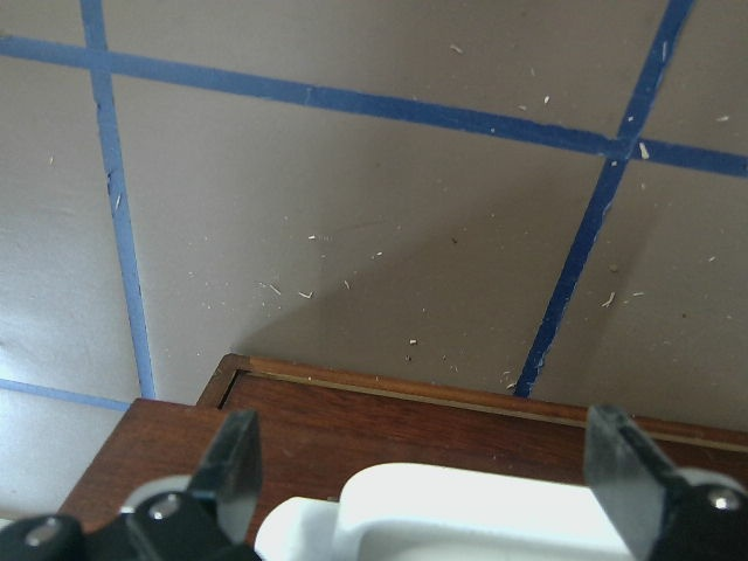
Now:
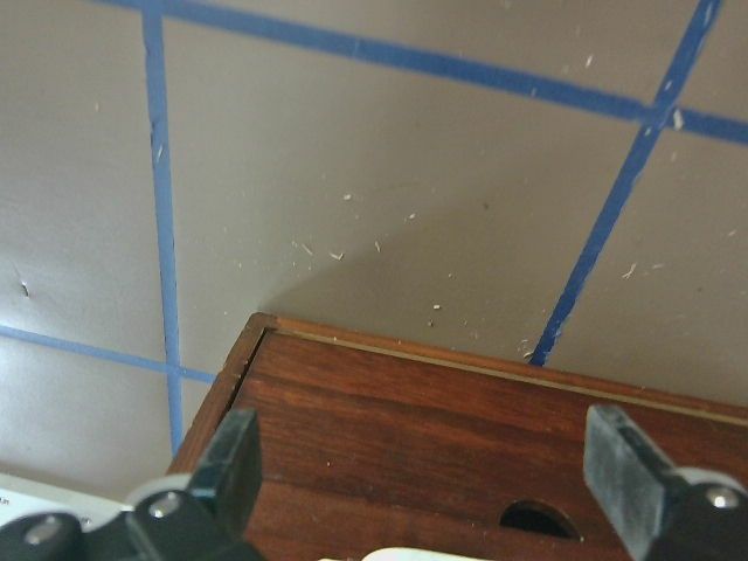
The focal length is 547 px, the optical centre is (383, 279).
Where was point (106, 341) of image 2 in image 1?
[81, 387]
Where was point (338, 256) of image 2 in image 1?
[307, 295]
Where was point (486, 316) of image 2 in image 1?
[464, 350]
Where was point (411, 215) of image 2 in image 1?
[379, 253]
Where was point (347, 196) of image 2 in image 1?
[312, 237]
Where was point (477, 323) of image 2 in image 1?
[455, 357]
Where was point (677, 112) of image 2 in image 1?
[642, 144]
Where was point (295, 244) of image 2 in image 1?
[262, 286]
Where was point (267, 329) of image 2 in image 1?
[238, 371]
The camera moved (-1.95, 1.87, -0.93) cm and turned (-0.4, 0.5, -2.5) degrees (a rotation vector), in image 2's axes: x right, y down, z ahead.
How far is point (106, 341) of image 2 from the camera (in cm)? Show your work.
In image 1: (81, 387)
Lens distortion: small
Without the rotation = (81, 387) rotated by (0.4, -0.5, 2.5) degrees = (71, 370)
Parallax in x = 71 - 106 = -35 px
Pixels from centre = 71 - 383 = -312 px
Depth = (focal length * move right - pixels from centre * move ahead) / parallax = (547 * (-1.95) - (-312) * (-0.93)) / (-35) = (-1066.65 - 290.16) / (-35) = -1356.81 / (-35) = 38.8 cm
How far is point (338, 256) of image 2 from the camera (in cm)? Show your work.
In image 1: (307, 295)
Lens distortion: small
Without the rotation = (307, 295) rotated by (0.4, -0.5, 2.5) degrees = (302, 288)
Parallax in x = 302 - 338 = -36 px
Pixels from centre = 302 - 383 = -81 px
Depth = (focal length * move right - pixels from centre * move ahead) / parallax = (547 * (-1.95) - (-81) * (-0.93)) / (-36) = (-1066.65 - 75.33) / (-36) = -1141.98 / (-36) = 31.7 cm
